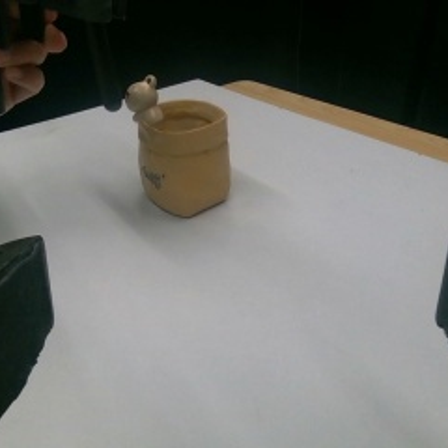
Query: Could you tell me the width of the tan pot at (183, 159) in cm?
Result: ~7.5 centimeters
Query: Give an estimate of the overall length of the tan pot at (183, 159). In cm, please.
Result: ~10.5 centimeters
